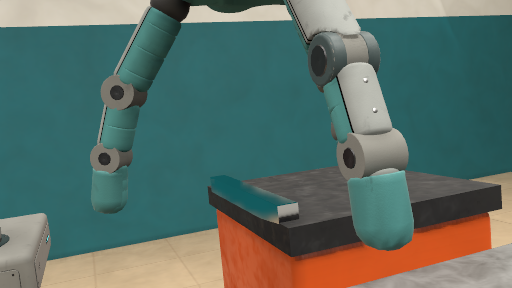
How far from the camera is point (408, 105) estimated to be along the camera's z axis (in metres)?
4.833

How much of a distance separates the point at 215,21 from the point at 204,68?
0.433 metres

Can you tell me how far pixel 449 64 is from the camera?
5007 mm

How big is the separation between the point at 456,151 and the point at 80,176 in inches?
156.01

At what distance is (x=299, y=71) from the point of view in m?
4.349

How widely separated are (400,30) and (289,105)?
1.514 m

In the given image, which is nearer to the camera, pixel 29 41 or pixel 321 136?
pixel 29 41

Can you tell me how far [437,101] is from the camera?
497.1 cm

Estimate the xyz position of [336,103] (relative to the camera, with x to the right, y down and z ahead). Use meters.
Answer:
(0.031, -0.016, 0.176)

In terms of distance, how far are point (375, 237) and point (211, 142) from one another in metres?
3.928

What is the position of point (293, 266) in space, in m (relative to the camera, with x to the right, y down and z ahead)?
(0.065, 0.212, 0.783)

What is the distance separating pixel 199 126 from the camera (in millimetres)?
4021

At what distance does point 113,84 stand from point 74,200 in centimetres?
371.2

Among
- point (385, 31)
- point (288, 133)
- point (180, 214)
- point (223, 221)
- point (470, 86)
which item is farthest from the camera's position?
point (470, 86)

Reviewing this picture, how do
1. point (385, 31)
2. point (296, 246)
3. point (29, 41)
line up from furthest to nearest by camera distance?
point (385, 31) → point (29, 41) → point (296, 246)

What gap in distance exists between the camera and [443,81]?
4988 mm

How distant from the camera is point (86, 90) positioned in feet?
12.037

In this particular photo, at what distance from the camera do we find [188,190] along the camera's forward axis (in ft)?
13.166

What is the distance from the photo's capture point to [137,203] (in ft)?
12.658

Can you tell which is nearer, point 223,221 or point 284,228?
point 284,228

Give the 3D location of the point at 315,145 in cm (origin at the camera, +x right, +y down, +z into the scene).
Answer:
(58.6, 1.5, 445.1)

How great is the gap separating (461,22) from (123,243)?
4238mm

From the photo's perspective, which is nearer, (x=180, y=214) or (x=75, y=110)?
(x=75, y=110)
